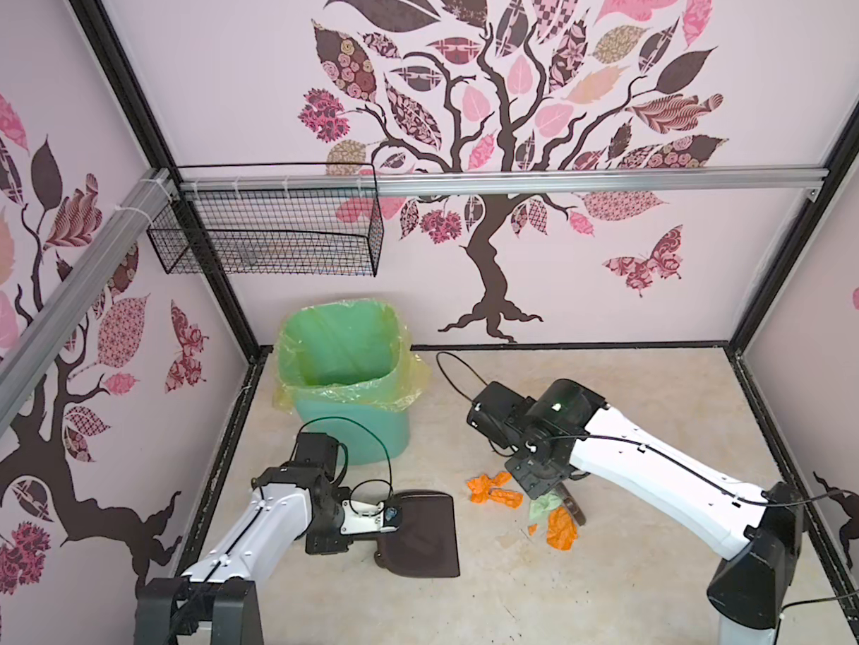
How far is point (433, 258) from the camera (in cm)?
110.1
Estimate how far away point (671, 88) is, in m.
0.840
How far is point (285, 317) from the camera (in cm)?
92.3
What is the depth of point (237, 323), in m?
1.164
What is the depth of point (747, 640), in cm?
56.8
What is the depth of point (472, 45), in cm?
78.6
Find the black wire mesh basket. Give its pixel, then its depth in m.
(269, 220), 0.964 m
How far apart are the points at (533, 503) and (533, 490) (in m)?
0.275
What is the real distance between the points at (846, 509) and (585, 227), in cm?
73.3
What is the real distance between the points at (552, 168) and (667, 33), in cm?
26.0
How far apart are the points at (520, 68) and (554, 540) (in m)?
0.790
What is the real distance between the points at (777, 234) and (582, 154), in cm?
46.9
